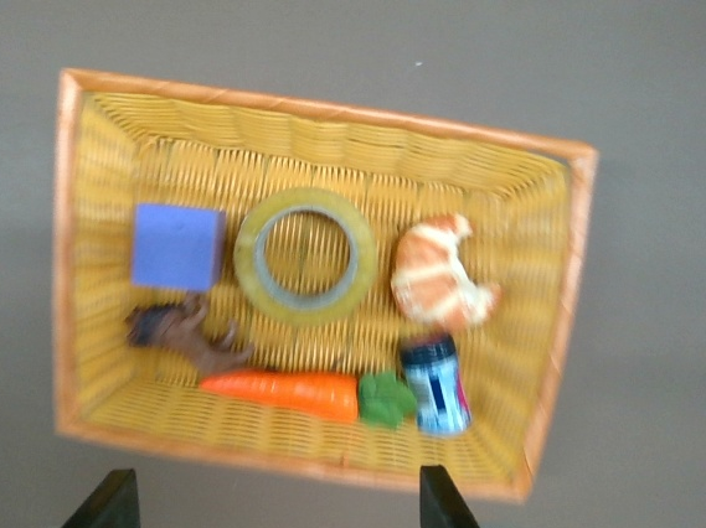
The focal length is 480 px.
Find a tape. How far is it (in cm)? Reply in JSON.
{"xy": [302, 310], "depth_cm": 38.7}
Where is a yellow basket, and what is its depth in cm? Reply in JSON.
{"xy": [139, 139], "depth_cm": 39.8}
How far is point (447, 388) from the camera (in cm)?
39.5
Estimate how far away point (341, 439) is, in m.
0.415
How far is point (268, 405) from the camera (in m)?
0.434
